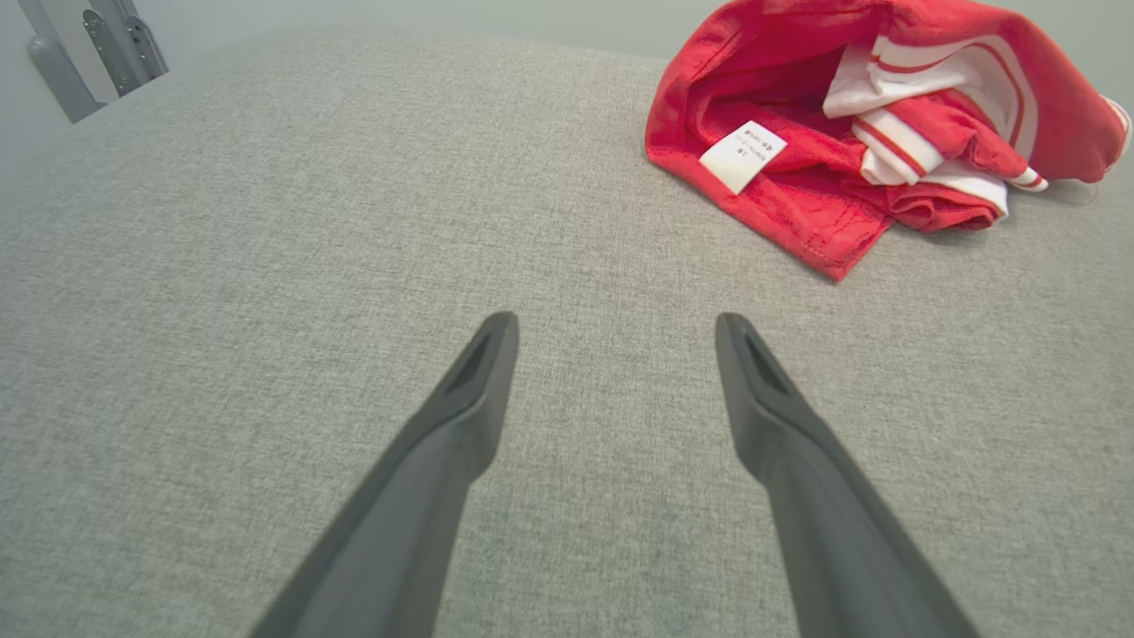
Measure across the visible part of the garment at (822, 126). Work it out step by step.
Physical size ≈ 18.0 cm
Edge pixels: (682, 177), (1054, 44)
Size in the image = √((1054 - 682)² + (177 - 44)²) = 395 px
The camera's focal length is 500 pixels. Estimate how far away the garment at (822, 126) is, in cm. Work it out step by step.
Depth = focal length · physical size / size in the image = 500 · 18.0 / 395 = 22.8 cm
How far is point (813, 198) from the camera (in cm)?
24.1
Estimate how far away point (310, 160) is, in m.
0.238
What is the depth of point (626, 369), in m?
0.172
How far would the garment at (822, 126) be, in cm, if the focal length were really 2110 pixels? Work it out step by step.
Depth = focal length · physical size / size in the image = 2110 · 18.0 / 395 = 96.2 cm
